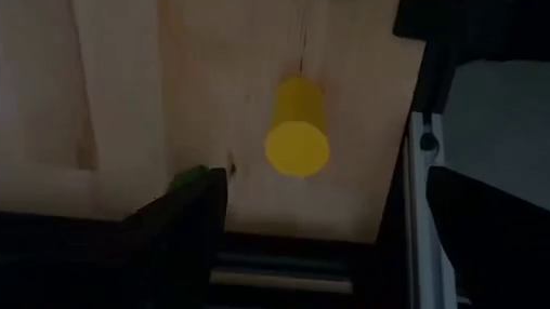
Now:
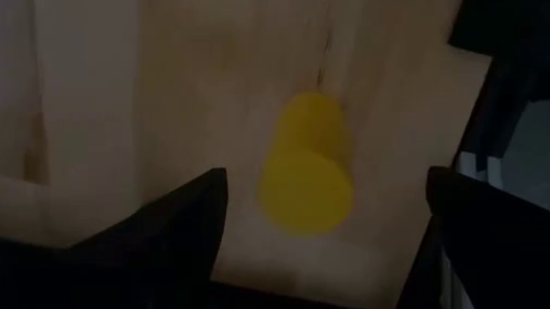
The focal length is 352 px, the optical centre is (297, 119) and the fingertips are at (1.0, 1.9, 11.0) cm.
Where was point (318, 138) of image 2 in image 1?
[303, 110]
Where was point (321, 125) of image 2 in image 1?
[304, 102]
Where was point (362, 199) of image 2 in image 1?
[341, 153]
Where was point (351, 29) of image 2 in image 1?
[320, 29]
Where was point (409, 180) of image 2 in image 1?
[376, 136]
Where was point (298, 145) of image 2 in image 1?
[290, 117]
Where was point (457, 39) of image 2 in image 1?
[399, 31]
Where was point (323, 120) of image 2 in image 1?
[305, 98]
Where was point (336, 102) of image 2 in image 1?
[314, 82]
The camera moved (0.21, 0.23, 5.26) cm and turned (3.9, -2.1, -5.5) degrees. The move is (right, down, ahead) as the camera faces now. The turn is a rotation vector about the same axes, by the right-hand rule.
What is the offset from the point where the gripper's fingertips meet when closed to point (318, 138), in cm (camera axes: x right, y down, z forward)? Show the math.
In image 1: (303, 110)
Lens distortion: small
Corrected for the turn = (303, 110) rotated by (-3.9, 2.1, 5.5) degrees = (316, 135)
Disparity in y = 135 - 138 = -3 px, too small to triangulate
Estimated depth ≈ 10.7 cm
Right of the camera = (x - centre x) × depth / focal length = (318 - 297) × 10.7 / 352 = 0.6 cm
Down from the camera = (y - centre y) × depth / focal length = (138 - 119) × 10.7 / 352 = 0.6 cm
Offset = (right, down, depth) - fingertips = (0.6, 0.6, 10.7) - (1.0, 1.9, 11.0) = (-0.4, -1.3, -0.3) cm
If I closed now, would that point be between the fingertips? maybe
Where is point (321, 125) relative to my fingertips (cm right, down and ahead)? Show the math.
In image 1: (304, 102)
Lens distortion: small
Corrected for the turn = (304, 102) rotated by (-3.9, 2.1, 5.5) degrees = (317, 127)
Disparity in x = 317 - 321 = -4 px, too small to triangulate
Estimated depth ≈ 11.7 cm
Right of the camera = (x - centre x) × depth / focal length = (321 - 297) × 11.7 / 352 = 0.8 cm
Down from the camera = (y - centre y) × depth / focal length = (125 - 119) × 11.7 / 352 = 0.2 cm
Offset = (right, down, depth) - fingertips = (0.8, 0.2, 11.7) - (1.0, 1.9, 11.0) = (-0.2, -1.7, 0.7) cm
If I closed now, would that point be between the fingertips? maybe
